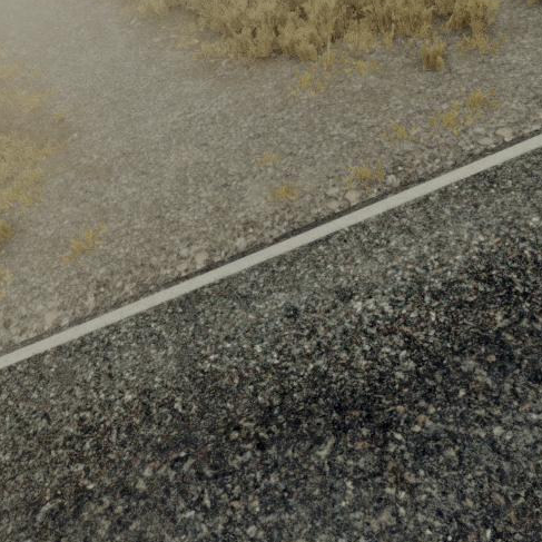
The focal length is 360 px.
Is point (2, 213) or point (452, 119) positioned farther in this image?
point (2, 213)

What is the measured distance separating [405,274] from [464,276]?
52cm

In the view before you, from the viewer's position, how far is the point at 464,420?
2.63 meters

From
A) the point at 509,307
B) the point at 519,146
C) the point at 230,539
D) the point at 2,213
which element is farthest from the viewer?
the point at 2,213

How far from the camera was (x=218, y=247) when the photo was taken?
14.4 feet

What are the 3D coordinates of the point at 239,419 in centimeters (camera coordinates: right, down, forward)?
(-27, 130, 305)

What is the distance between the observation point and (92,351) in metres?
3.85

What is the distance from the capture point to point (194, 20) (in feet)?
26.8

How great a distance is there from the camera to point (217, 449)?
2959 mm

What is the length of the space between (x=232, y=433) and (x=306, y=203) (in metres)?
2.79

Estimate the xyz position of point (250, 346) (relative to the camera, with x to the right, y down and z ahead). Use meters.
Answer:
(-0.19, 0.74, 3.41)

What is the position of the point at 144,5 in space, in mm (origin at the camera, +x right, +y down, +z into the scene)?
(-2847, -5958, 8501)

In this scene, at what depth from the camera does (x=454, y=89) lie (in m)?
4.94

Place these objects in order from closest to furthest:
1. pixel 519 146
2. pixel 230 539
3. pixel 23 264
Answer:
pixel 230 539
pixel 519 146
pixel 23 264

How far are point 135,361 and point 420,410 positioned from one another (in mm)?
2738

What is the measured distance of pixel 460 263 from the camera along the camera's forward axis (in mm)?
3368

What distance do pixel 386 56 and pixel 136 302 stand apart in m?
5.20

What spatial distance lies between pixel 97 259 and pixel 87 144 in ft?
9.40

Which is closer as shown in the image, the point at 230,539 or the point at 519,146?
the point at 230,539

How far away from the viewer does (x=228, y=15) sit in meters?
7.20

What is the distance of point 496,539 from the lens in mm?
2221

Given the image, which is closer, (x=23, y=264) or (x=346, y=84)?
(x=23, y=264)

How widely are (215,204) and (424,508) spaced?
13.1 feet
